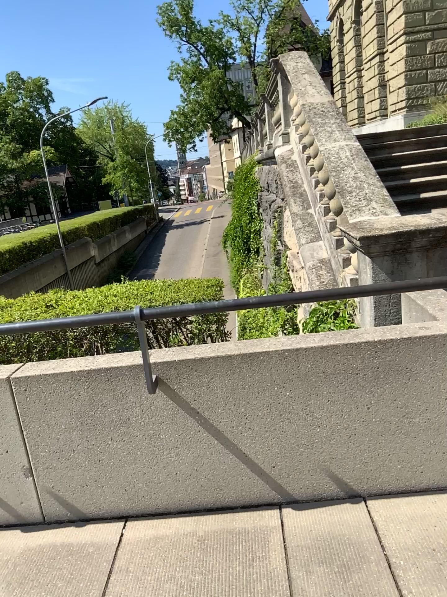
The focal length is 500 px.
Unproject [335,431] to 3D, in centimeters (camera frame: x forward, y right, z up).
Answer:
(229, 52, -64)

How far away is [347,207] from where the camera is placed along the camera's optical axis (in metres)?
3.50

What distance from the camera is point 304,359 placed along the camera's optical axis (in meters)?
2.20

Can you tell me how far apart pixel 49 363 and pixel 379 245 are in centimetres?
196

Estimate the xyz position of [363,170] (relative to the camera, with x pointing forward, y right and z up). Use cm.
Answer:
(373, 106, 91)

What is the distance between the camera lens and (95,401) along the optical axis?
226 centimetres

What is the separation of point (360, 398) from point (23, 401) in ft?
5.06

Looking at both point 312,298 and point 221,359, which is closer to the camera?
point 312,298

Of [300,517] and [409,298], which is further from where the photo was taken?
[409,298]

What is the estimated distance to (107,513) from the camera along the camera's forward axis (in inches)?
94.7

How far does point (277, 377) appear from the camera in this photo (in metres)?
2.23

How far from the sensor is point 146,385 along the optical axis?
224 centimetres

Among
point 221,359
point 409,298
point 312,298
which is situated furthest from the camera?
point 409,298

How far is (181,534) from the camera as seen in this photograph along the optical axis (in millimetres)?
2221

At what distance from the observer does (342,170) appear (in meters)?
3.76

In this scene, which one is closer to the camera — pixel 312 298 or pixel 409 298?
pixel 312 298

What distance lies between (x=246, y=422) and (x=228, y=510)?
1.48ft

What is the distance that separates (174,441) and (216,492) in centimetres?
33

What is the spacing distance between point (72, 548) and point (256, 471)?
90 cm

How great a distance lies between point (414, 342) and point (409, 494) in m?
0.73

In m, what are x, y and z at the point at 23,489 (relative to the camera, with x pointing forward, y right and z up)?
(2.38, -0.96, -0.95)

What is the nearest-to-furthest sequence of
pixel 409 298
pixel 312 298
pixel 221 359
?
pixel 312 298
pixel 221 359
pixel 409 298

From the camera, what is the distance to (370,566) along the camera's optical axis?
6.33ft
